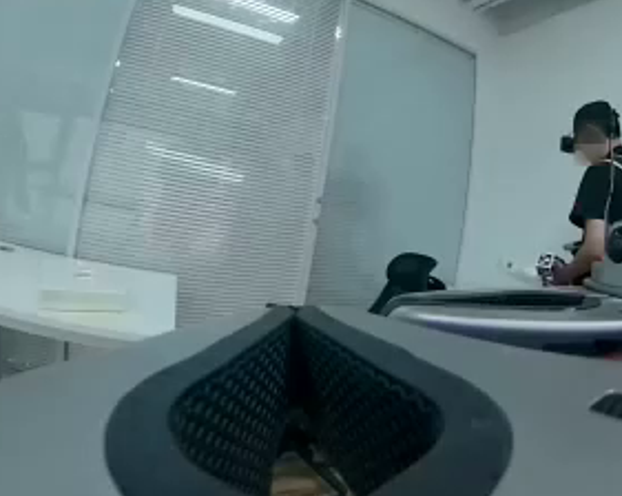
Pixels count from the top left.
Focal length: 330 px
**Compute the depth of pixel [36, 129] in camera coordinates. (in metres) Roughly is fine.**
1.1 m.

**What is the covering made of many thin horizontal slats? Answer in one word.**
Blinds

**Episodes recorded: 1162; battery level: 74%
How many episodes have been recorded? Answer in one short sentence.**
1162 episodes have been recorded.

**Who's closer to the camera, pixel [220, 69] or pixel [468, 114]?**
Pixel [220, 69].

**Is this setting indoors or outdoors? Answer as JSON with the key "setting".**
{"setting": "indoors"}

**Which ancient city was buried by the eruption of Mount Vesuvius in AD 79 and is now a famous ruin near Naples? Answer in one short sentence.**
The city was Pompeii.

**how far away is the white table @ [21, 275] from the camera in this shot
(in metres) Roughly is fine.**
0.9 m.

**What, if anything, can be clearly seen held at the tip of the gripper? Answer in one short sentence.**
Nothing can be clearly seen held at the tip of the gripper.

